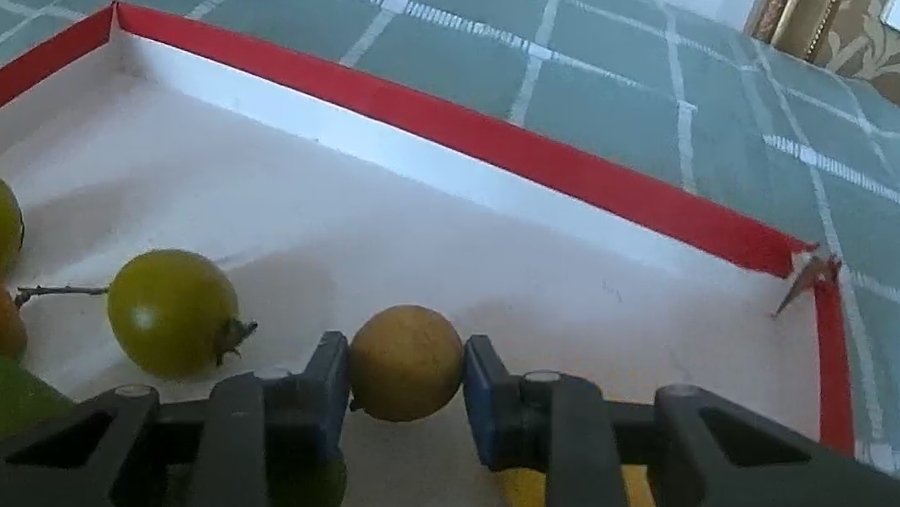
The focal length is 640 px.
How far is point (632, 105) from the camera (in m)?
0.336
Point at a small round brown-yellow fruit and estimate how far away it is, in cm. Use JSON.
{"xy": [408, 351], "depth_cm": 13.0}
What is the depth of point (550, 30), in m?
0.385
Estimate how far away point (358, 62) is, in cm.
31.7
